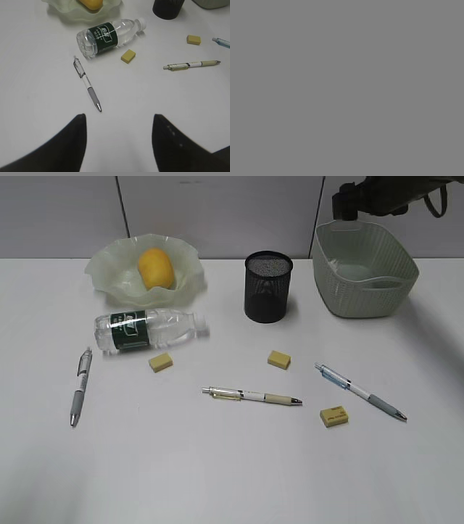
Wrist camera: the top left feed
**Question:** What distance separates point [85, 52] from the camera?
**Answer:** 39.7 cm.

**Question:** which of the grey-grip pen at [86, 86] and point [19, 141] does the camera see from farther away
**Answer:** The grey-grip pen at [86, 86].

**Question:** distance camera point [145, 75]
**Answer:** 40.3 cm.

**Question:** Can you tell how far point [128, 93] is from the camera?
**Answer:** 37.6 cm.

